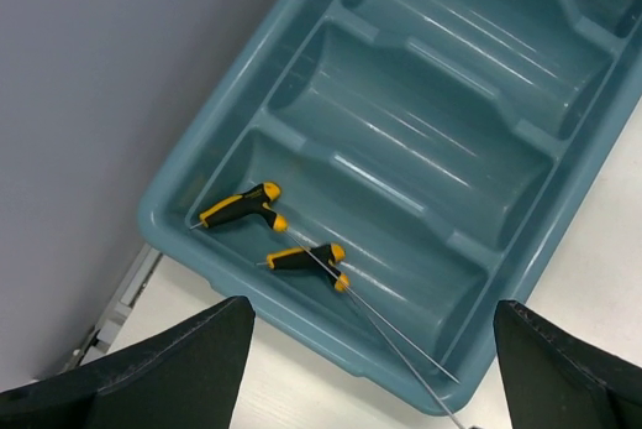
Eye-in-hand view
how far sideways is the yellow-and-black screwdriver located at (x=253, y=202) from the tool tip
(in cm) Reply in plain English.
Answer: The lateral shift required before the jaws line up with the yellow-and-black screwdriver located at (x=253, y=202) is 11.6 cm left.
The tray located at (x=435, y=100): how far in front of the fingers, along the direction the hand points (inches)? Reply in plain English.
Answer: Along the gripper's pointing direction, the tray located at (x=435, y=100) lies ahead of the fingertips by 12.4 in.
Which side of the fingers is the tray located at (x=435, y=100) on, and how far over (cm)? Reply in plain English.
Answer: The lateral move that lines the hand up with the tray located at (x=435, y=100) is 4.6 cm right.
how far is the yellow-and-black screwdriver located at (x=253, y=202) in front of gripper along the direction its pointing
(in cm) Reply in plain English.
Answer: Depth-wise, along the approach, the yellow-and-black screwdriver located at (x=253, y=202) lies in front of the fingers by 22.3 cm.
